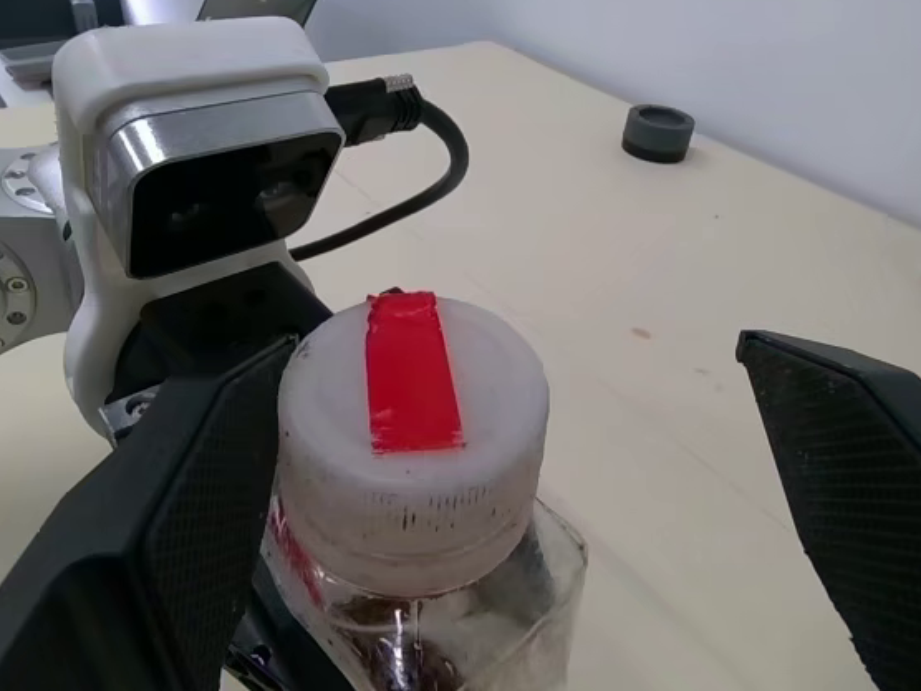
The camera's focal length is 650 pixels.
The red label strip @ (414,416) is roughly 1.2 centimeters across.
